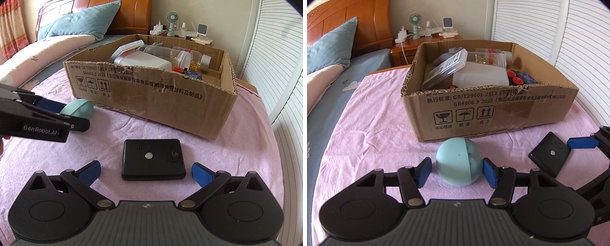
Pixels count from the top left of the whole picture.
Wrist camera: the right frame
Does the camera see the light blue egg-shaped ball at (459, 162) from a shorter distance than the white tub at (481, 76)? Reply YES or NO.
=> YES
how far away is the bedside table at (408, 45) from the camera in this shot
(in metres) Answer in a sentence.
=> The z-distance from the camera to the bedside table at (408, 45) is 0.725 metres.
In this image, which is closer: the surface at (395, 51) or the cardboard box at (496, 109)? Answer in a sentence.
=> Looking at the surface at (395, 51) and the cardboard box at (496, 109), what sits nearer the lens is the cardboard box at (496, 109).
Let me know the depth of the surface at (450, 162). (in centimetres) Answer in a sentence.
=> Seen from the camera, the surface at (450, 162) lies at a depth of 13.7 centimetres.
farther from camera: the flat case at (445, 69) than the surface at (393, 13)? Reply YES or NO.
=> NO
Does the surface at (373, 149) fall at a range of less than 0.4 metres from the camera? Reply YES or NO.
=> YES
